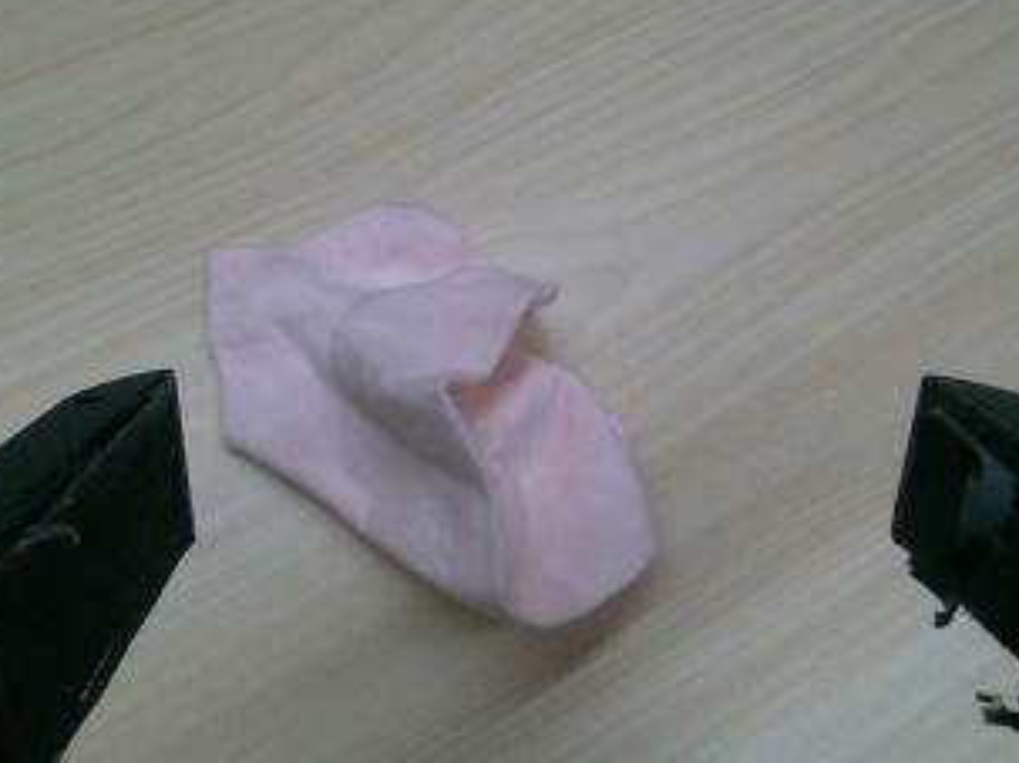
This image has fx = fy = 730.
1. The crumpled sock less wide than 4 cm?
Nope.
2. How long is the crumpled sock physically?
Approximately 13.8 cm.
3. Range to the crumpled sock?
Approximately 15.6 cm.
